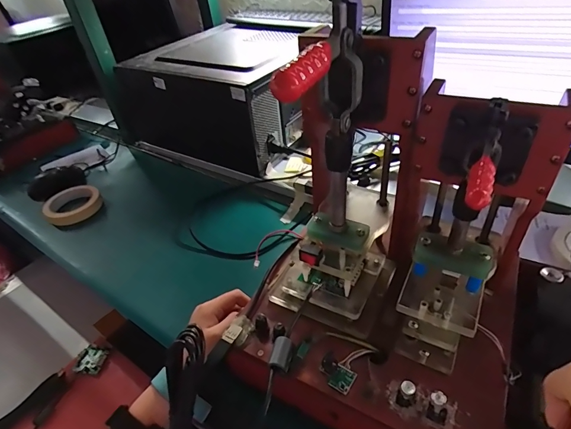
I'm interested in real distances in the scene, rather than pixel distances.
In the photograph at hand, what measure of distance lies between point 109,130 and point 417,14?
75.2 cm

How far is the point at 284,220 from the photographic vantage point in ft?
1.994

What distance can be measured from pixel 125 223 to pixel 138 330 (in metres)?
0.261

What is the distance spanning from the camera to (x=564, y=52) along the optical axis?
45.0cm

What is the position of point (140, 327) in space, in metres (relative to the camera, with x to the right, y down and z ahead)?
(-0.323, 0.252, 0.783)

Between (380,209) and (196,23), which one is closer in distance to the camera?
(380,209)

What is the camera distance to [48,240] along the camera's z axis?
644 millimetres

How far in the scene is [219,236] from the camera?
0.593 meters

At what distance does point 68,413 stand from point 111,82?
25.72 inches

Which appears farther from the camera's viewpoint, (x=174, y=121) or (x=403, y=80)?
(x=174, y=121)

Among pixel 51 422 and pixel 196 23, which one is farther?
pixel 196 23

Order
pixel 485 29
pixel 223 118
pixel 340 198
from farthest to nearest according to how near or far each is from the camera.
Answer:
pixel 223 118
pixel 485 29
pixel 340 198

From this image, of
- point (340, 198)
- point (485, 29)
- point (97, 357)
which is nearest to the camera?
point (340, 198)

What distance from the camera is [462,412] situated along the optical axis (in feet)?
0.945

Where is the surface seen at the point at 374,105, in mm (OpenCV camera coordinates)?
(78, -95, 307)

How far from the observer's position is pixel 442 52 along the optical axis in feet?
1.715

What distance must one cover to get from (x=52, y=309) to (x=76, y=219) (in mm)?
360

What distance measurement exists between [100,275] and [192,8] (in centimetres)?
84.1

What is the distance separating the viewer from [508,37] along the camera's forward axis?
0.472 m

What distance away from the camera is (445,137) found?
0.282 m

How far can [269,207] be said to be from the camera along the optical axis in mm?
636

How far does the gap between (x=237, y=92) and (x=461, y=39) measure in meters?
0.345

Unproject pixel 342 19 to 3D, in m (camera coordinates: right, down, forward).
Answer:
(0.040, -0.136, 0.245)
